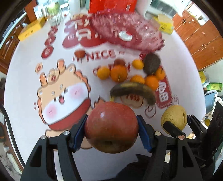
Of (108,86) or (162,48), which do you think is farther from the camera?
(162,48)

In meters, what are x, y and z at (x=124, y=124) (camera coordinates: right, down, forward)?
(0.013, 0.029, 0.078)

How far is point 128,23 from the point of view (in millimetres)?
285

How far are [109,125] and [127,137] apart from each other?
0.89 inches

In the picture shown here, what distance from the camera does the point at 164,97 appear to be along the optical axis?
0.256 meters

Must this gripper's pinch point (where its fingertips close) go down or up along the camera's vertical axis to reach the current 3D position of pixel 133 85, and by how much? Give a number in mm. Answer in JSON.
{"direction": "up", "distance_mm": 54}

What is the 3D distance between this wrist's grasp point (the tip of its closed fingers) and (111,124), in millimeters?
56

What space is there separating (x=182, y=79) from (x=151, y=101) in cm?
26.4

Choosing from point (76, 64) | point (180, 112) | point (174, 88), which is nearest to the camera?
point (180, 112)

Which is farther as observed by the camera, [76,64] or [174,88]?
[174,88]

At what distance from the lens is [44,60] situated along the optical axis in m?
0.216

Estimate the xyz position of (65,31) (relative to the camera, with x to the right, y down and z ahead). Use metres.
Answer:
(-0.195, -0.267, 0.252)

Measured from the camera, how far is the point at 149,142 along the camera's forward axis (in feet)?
0.207

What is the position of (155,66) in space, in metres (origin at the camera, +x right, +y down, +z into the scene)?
(0.131, -0.083, 0.218)

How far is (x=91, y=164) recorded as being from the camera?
0.179 meters

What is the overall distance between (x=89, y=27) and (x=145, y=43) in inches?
9.33

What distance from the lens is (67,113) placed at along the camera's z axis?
200 millimetres

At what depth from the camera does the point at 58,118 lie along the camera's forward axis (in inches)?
7.60

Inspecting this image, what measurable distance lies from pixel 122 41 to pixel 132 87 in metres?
0.204

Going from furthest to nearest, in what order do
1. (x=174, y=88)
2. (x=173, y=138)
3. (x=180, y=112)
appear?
(x=174, y=88) → (x=180, y=112) → (x=173, y=138)

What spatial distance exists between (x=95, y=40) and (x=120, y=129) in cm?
29.9

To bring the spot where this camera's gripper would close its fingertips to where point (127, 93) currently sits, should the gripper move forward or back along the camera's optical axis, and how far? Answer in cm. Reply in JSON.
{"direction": "forward", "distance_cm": 6.2}

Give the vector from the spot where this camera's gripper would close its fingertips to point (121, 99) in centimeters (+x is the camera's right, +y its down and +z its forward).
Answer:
(2.8, -2.0, 9.9)

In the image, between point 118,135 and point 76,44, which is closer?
point 118,135

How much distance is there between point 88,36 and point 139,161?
18.32 inches

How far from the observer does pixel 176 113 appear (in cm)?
12.7

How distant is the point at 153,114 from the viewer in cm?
23.6
